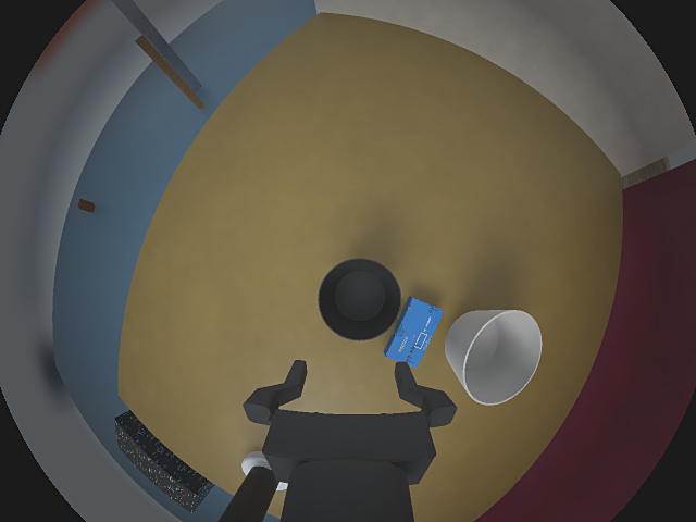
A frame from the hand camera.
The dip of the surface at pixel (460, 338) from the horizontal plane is 83°.
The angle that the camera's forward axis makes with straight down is 6°.
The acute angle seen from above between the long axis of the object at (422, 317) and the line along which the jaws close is 67°.
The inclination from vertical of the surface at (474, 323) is 7°.
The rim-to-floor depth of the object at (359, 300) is 6 cm.
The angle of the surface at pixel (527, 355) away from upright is 6°.
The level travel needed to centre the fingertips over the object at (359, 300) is 5 cm.
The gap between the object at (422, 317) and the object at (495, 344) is 2 cm.
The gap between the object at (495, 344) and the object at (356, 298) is 8 cm.
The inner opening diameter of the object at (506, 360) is 10 cm.
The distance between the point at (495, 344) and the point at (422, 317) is 13 cm.
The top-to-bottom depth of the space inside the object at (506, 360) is 8 cm.
